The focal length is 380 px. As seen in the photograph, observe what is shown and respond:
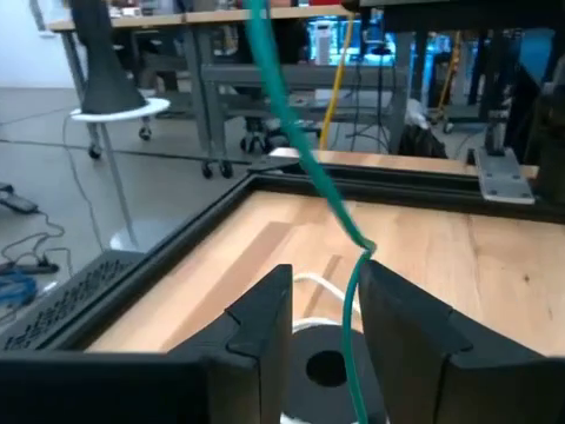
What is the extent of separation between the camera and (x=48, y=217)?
7.193 ft

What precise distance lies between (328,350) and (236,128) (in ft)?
10.406

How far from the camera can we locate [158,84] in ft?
11.267

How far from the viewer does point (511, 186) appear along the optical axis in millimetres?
429

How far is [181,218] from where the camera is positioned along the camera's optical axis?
6.849 feet

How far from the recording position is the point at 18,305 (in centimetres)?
151.1

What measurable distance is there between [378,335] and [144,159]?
3214mm

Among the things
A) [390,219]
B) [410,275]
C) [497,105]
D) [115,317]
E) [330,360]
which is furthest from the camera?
[497,105]

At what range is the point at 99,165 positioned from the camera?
2.955 m

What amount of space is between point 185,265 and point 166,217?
1831mm

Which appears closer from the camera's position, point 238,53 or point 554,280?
point 554,280

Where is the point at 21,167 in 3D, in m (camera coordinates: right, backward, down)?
(-2.029, -2.999, -0.343)

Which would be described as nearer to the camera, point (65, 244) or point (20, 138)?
point (65, 244)

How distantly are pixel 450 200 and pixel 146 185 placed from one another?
2.413m

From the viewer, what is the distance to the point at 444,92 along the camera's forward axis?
3.373 m

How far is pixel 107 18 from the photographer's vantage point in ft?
4.823

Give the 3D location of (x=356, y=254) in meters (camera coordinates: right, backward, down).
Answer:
(0.072, -0.368, 0.042)

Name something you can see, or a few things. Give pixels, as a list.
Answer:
- teal strand (349,336)
